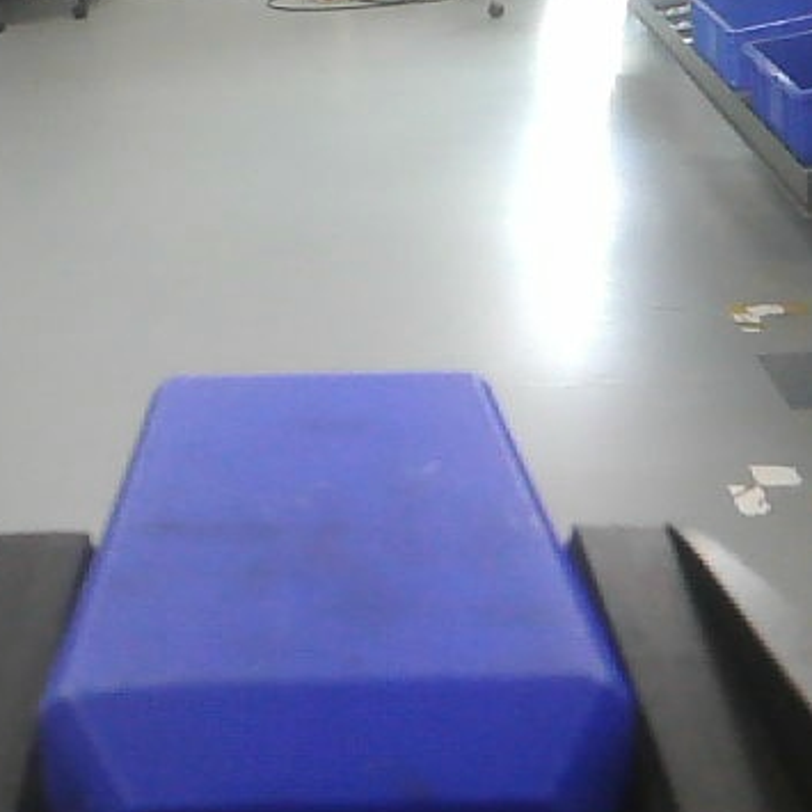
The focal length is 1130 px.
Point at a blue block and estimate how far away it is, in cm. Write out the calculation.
Location: (339, 659)
Edge pixels: (72, 629), (602, 629)
Size in the image = 602 − 72 = 530 px
Actual size ≈ 4.0 cm
Distance = focal length × actual size / size in the image = 1130 × 4.0 / 530 = 8.5 cm
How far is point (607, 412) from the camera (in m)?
1.873
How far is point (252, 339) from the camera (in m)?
2.134
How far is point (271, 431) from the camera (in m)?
0.110
